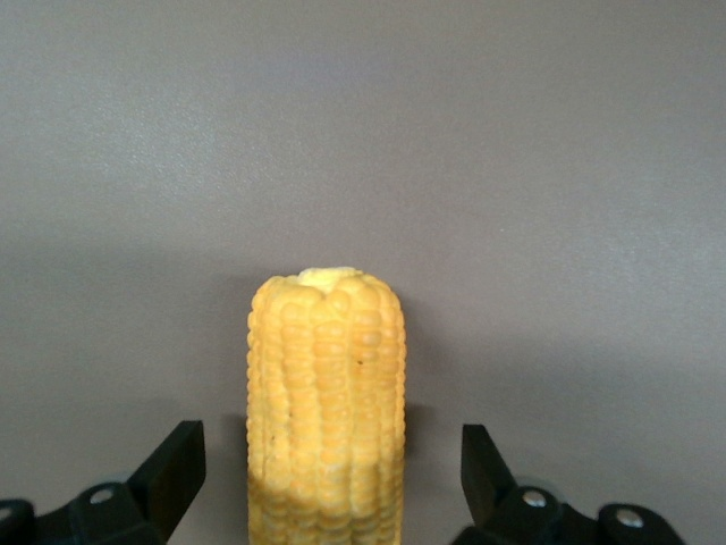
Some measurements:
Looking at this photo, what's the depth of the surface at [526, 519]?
0.098 m

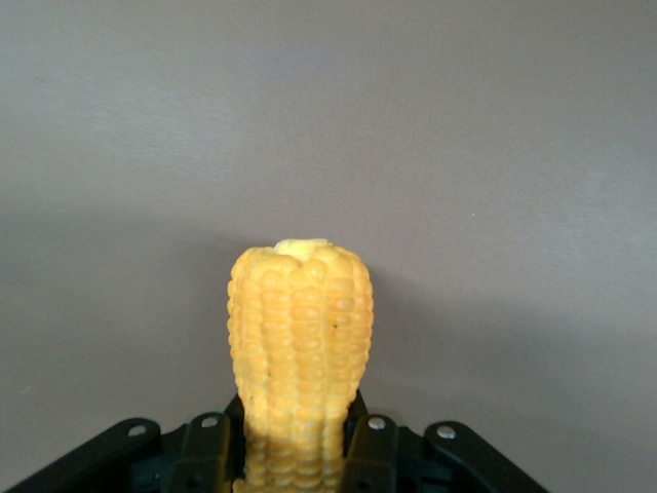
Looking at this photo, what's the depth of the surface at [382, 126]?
0.167 m

